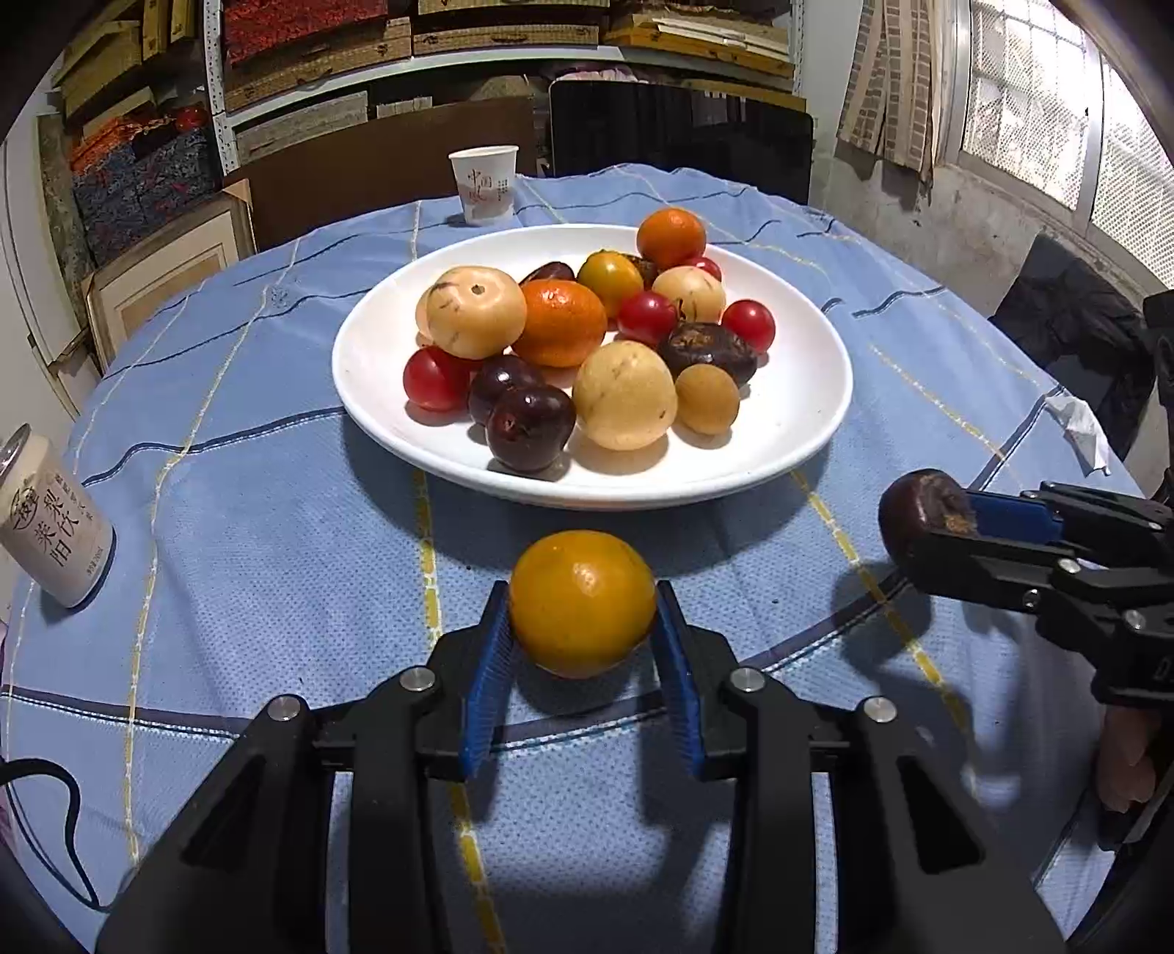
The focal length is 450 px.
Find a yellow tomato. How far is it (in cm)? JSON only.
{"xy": [580, 588], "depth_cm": 9.8}
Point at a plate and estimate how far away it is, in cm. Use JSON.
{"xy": [797, 402], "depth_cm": 19.3}
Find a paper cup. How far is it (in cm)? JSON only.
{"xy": [483, 170], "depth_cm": 36.4}
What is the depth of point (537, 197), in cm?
47.5
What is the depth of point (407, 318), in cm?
23.4
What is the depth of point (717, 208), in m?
0.465
